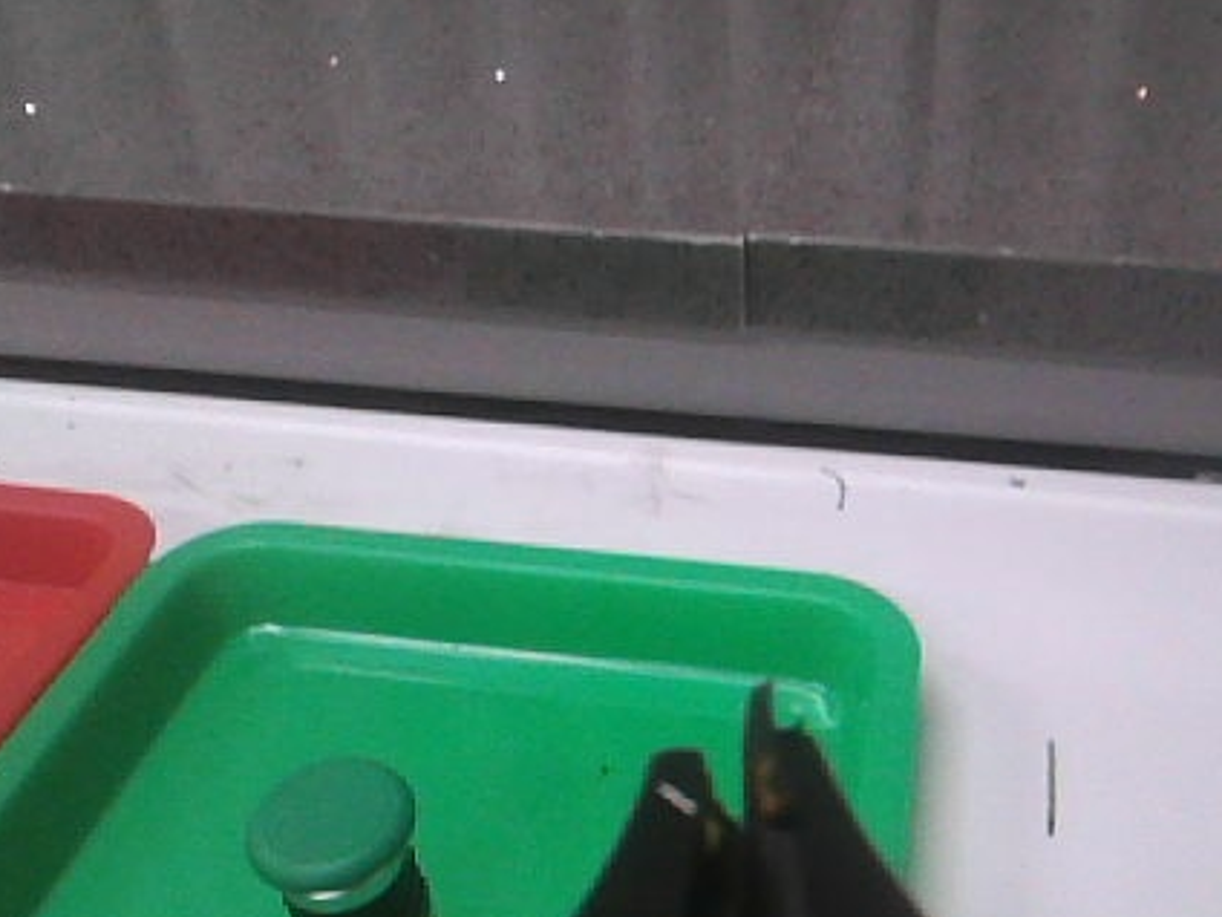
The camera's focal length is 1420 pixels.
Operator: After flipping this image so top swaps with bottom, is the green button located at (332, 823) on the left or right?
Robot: left
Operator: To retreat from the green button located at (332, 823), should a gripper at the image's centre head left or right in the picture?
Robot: right
